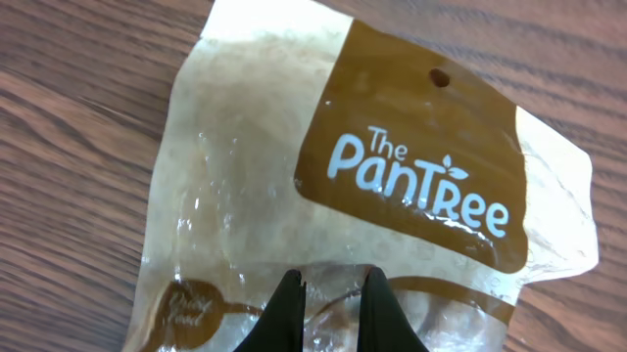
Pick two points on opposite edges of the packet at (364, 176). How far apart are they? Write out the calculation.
Actual size ≈ 16.6 cm
Endpoints: (153, 176), (590, 176)
Apparent size = 590 - 153 = 437 px
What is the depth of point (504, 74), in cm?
12.4
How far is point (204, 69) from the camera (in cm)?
10.7
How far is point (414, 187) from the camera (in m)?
0.105
